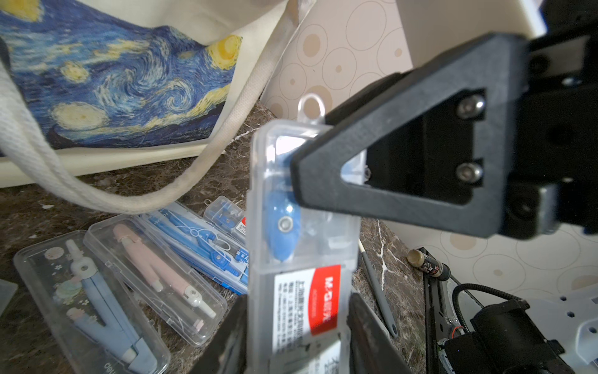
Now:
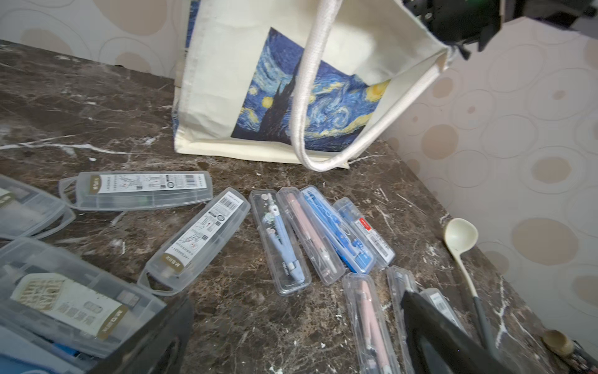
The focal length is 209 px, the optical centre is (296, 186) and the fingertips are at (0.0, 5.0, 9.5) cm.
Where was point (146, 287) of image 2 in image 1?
out of view
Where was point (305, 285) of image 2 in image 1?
[163, 369]
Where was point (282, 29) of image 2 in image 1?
out of view
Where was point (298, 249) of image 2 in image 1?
[142, 317]
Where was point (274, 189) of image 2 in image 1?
[82, 229]
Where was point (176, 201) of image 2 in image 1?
out of view
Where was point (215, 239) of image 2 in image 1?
out of view
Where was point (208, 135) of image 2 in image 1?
out of view
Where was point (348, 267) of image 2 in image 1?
[233, 293]
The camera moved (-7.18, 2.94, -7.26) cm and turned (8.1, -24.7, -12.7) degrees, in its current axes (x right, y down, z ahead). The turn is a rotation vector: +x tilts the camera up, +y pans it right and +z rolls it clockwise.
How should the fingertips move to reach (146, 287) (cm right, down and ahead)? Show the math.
Match in image 1: out of view, so can't triangulate
Estimated depth: about 18.3 cm
Right of the camera: about -13.2 cm
Down from the camera: about 8.3 cm
From the fingertips = (right, down, depth) - fingertips = (-13.2, 8.3, 18.3) - (0.0, 5.0, 9.5) = (-13.2, 3.3, 8.8) cm
Would closing now pinch that exact spot? no
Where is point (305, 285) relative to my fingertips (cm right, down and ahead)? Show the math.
Match in image 1: (163, 369)
Lens distortion: small
Corrected for the turn = (163, 369) rotated by (-8.1, 24.7, 12.7) degrees = (224, 360)
Disparity in x = 224 - 305 = -81 px
Pixels from centre = 224 - 296 = -72 px
Depth = (focal length * move right - pixels from centre * move ahead) / disparity = (209 * (-7.18) - (-72) * (-7.26)) / (-81) = (-1500.62 - 522.72) / (-81) = -2023.34 / (-81) = 25.0 cm
Right of the camera: about 1.1 cm
Down from the camera: about 11.1 cm
From the fingertips = (right, down, depth) - fingertips = (1.1, 11.1, 25.0) - (0.0, 5.0, 9.5) = (1.1, 6.1, 15.5) cm
Would closing now pinch that exact spot? no
